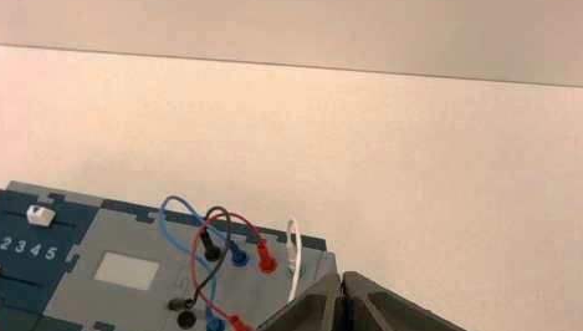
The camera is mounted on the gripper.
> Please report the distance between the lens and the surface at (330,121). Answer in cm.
About 59.4cm.
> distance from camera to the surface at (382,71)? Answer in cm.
I'd estimate 62.9cm.
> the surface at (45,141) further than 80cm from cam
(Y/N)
N
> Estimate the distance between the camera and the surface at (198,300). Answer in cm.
It's roughly 39.3cm from the lens.
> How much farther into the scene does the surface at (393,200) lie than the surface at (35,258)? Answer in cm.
I'd say 8.8cm.
